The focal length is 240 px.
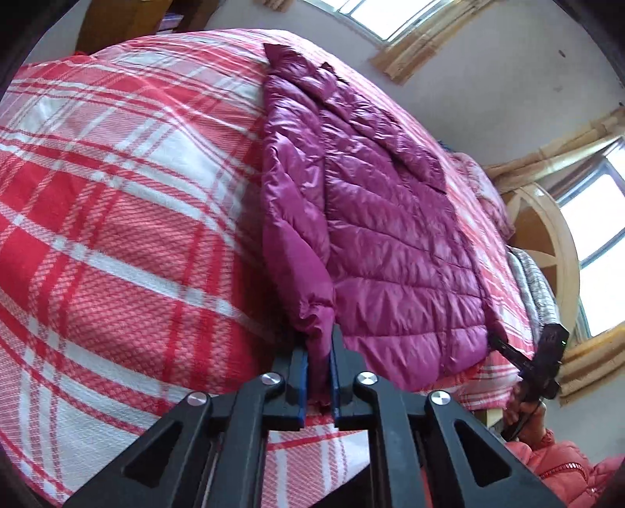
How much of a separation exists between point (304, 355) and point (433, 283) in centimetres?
17.9

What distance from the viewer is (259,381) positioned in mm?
74

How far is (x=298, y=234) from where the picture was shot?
0.426 ft

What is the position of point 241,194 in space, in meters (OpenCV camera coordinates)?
(-0.046, -0.048, 0.143)

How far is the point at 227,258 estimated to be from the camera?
0.113 metres

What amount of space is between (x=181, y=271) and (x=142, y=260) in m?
0.019

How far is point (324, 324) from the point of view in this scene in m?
0.102

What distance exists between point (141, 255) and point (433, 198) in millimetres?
384

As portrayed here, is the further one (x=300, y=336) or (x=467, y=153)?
(x=467, y=153)

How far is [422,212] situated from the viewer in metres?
0.275

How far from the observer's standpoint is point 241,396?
2.59 inches

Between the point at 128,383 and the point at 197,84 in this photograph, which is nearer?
the point at 128,383

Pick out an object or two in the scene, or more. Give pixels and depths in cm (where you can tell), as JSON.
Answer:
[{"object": "magenta quilted puffer jacket", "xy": [390, 234], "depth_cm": 20.5}, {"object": "wooden headboard", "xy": [547, 242]}]

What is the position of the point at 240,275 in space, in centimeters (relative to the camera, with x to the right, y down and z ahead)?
(-3.7, 0.3, 11.4)

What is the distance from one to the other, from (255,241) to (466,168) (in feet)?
5.431

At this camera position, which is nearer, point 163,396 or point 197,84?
point 163,396

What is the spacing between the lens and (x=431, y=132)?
2.005 meters

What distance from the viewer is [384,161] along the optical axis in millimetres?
280
